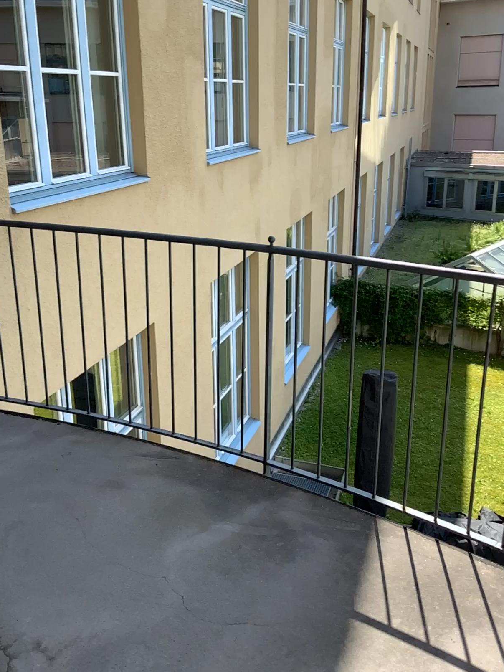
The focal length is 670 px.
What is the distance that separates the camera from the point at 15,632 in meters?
2.11

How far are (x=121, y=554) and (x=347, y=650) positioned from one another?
0.87 m

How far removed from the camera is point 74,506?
271 cm

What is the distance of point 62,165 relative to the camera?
452cm

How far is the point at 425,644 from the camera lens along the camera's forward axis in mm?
2050

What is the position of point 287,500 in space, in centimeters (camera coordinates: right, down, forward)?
(15, 67, 276)

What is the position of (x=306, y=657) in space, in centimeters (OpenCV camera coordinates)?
(16, 94, 201)

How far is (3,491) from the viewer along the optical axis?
2.81 meters

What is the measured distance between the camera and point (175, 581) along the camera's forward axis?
2309 millimetres

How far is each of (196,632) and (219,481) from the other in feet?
2.76

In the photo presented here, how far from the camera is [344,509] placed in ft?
8.85

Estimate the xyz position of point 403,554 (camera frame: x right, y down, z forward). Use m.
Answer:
(0.54, 0.78, 2.44)

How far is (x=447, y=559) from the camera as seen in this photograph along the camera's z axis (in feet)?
7.91

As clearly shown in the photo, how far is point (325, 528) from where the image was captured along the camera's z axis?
2.59 metres

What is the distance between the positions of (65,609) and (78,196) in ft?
10.2
